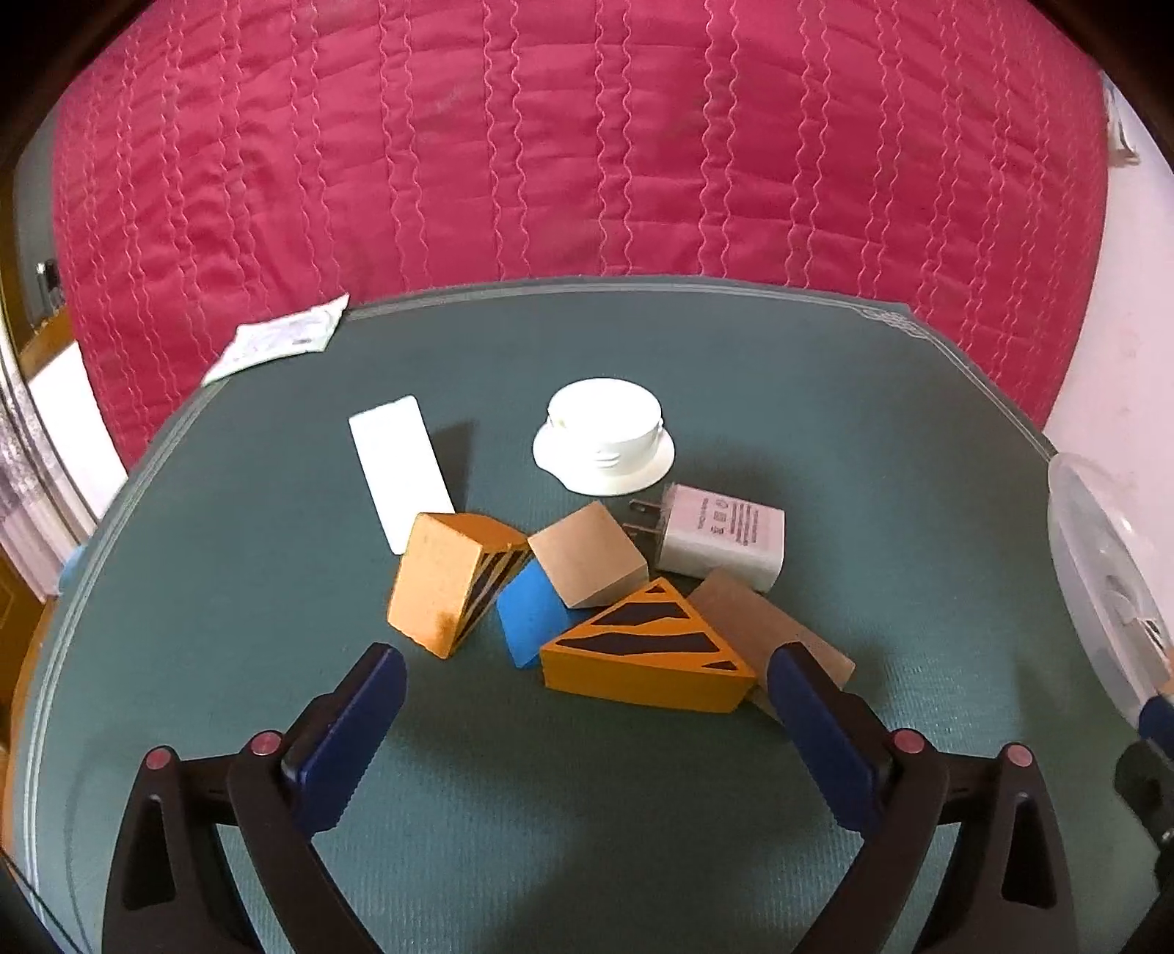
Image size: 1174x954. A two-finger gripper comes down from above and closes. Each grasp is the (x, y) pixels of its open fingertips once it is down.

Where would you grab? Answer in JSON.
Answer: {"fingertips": [[517, 440], [681, 444]]}

